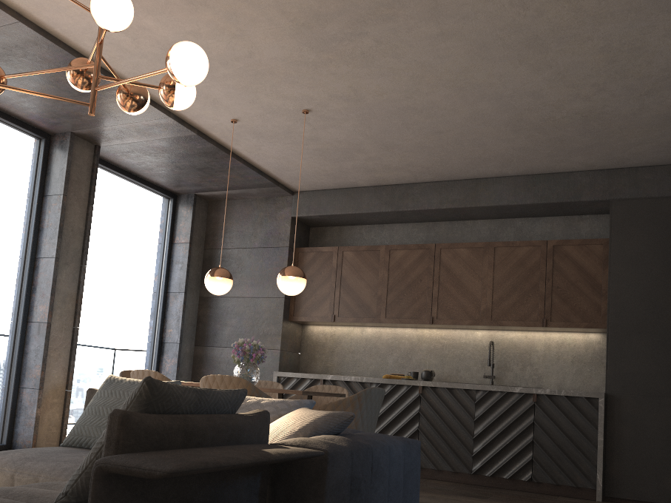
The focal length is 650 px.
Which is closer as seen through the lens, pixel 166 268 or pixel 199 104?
pixel 199 104

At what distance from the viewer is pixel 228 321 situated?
7.70m

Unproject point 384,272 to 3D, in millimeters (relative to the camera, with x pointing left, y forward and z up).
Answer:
(-533, 7160, -234)

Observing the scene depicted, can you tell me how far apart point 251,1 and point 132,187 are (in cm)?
381

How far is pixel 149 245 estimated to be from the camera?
24.8 feet

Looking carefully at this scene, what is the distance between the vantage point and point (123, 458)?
1585 millimetres

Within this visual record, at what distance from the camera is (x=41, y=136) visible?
6.21m

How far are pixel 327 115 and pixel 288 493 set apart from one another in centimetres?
387

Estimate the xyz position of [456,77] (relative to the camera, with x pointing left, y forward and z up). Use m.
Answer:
(-0.85, 4.80, 1.23)

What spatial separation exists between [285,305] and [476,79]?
3.59 meters

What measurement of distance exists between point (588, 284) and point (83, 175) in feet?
16.2

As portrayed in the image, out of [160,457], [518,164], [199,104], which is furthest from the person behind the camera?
[518,164]

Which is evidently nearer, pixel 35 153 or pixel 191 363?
pixel 35 153

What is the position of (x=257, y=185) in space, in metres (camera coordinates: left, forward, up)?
(0.87, 7.41, 0.73)

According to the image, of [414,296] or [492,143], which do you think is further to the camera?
[414,296]

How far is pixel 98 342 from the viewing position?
22.2 feet

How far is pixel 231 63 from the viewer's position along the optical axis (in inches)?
190

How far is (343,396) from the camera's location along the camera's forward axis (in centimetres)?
514

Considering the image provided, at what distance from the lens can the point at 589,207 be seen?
6516mm

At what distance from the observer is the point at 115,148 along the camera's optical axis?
6566 mm

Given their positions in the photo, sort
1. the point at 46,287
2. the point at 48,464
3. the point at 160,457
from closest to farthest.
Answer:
the point at 160,457, the point at 48,464, the point at 46,287

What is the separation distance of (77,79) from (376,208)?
155 inches

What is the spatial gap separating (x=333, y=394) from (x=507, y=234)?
10.1 feet
